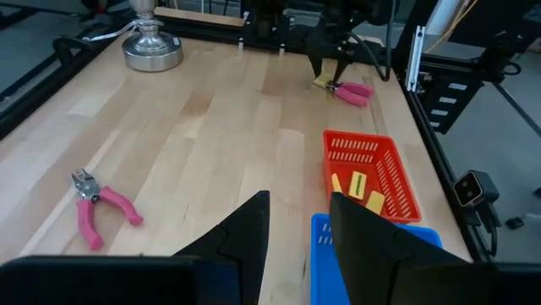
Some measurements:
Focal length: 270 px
Q: Would the pink handle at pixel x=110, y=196 be too far away for the gripper fingertips to reach if they can move at most 80 centimeters in a straight line?
A. No
B. Yes
A: A. No
Q: State whether the little yellow eraser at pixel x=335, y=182 lies to the right or left of the pink handle as seen in the image.
A. right
B. left
A: A. right
Q: Would a person carrying the orange tray at pixel x=361, y=152 over to the pink handle have to move it toward the right or the left side of the photo?
A. left
B. right
A: A. left
Q: If the gripper stays perfectly still, does the yellow eraser block at pixel x=357, y=185 have to move to the right to line up with it?
A. No
B. Yes
A: A. No
Q: fingertips past the yellow eraser block at pixel x=357, y=185 after moving the gripper 10 centimeters forward?
A. No
B. Yes
A: A. No
